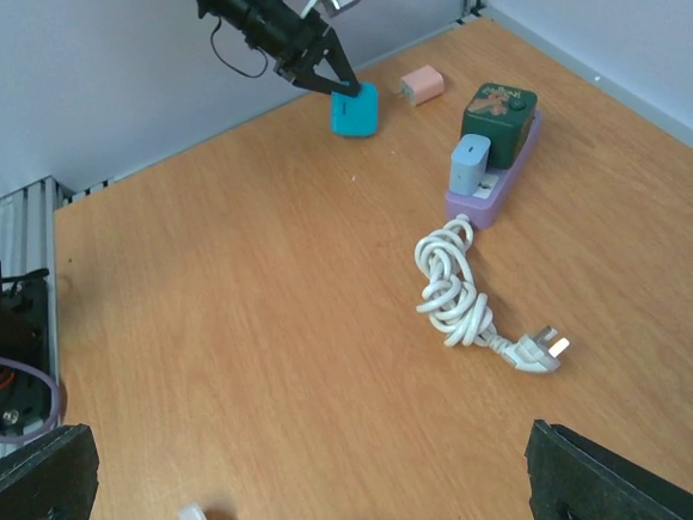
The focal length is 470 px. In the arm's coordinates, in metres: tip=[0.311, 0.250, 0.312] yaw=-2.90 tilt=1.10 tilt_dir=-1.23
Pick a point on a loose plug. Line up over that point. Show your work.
Loose plug: at (539, 349)
Spot straight below the gripper: below the picture
Error right in the picture ≈ 0.128 m
Error up in the picture ≈ 0.145 m
Picture right, in the arm's axes = (cos(yaw), sin(yaw)) = (cos(-2.90), sin(-2.90)) = (-0.971, -0.239)
Picture up, in the arm's axes = (-sin(yaw), cos(yaw)) = (0.239, -0.971)
Move = error right × picture right + error up × picture up = 0.128 × (-0.971, -0.239) + 0.145 × (0.239, -0.971) = (-0.090, -0.171) m
Target = tip + move = (0.311, 0.250) + (-0.090, -0.171) = (0.221, 0.079) m
Distance to move = √((-0.090)² + (-0.171)²) = 0.193 m
Already lined up (within 0.02 m)? 0.193 ≥ 0.02, so no
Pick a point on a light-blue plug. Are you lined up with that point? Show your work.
Light-blue plug: at (468, 161)
Spot straight below the gripper: below the picture
Error right in the picture ≈ 0.109 m
Error up in the picture ≈ 0.324 m
Picture right, in the arm's axes = (cos(yaw), sin(yaw)) = (cos(-2.90), sin(-2.90)) = (-0.971, -0.239)
Picture up, in the arm's axes = (-sin(yaw), cos(yaw)) = (0.239, -0.971)
Move = error right × picture right + error up × picture up = 0.109 × (-0.971, -0.239) + 0.324 × (0.239, -0.971) = (-0.028, -0.341) m
Target = tip + move = (0.311, 0.250) + (-0.028, -0.341) = (0.283, -0.091) m
Distance to move = √((-0.028)² + (-0.341)²) = 0.342 m
Lined up (within 0.02 m)? 0.342 ≥ 0.02, so no
